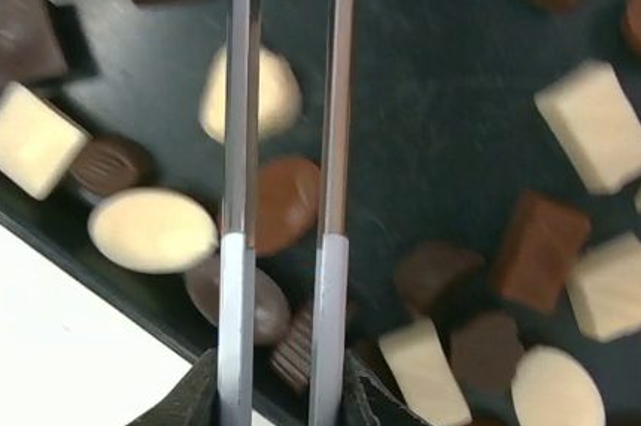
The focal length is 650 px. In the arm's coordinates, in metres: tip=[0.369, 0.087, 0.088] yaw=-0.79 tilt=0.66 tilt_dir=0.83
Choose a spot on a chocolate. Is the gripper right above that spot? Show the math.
Chocolate: pixel (550, 227)
Where the gripper would land: (289, 294)
Offset right in the picture ≈ 0.082 m
Offset up in the picture ≈ 0.023 m
Picture right, in the arm's axes = (cos(yaw), sin(yaw)) = (cos(-0.79), sin(-0.79)) = (0.704, -0.710)
Picture up, in the arm's axes = (-sin(yaw), cos(yaw)) = (0.710, 0.704)
Move = offset right × picture right + offset up × picture up = 0.082 × (0.704, -0.710) + 0.023 × (0.710, 0.704) = (0.074, -0.042) m
New position = tip + move = (0.369, 0.087) + (0.074, -0.042) = (0.443, 0.045) m
Length of the move = √(0.074² + (-0.042)²) = 0.085 m
Lined up (within 0.02 m)? 0.085 ≥ 0.02, so no
